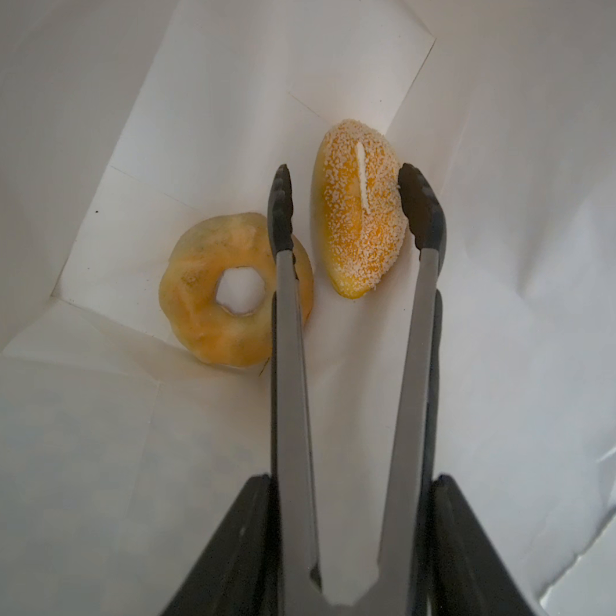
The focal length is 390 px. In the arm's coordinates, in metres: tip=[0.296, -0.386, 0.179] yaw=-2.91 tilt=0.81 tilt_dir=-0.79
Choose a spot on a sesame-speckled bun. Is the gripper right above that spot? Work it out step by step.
Sesame-speckled bun: at (357, 208)
Spot straight below the gripper: (345, 504)
Gap right in the image: about -0.031 m, after correcting for the viewing angle (in raw pixels, the point is right of the landing spot)
Gap up in the image: about 0.100 m
Image right, in the arm's axes = (cos(yaw), sin(yaw)) = (cos(-2.91), sin(-2.91)) = (-0.973, -0.230)
Image up, in the arm's axes = (-sin(yaw), cos(yaw)) = (0.230, -0.973)
Move = gap right * image right + gap up * image up = -0.031 * (-0.973, -0.230) + 0.100 * (0.230, -0.973) = (0.053, -0.090) m
New position = tip + move = (0.296, -0.386) + (0.053, -0.090) = (0.349, -0.476) m
Length of the move = sqrt(0.053^2 + (-0.090)^2) = 0.104 m
Lined up (within 0.02 m)? 0.104 >= 0.02, so no
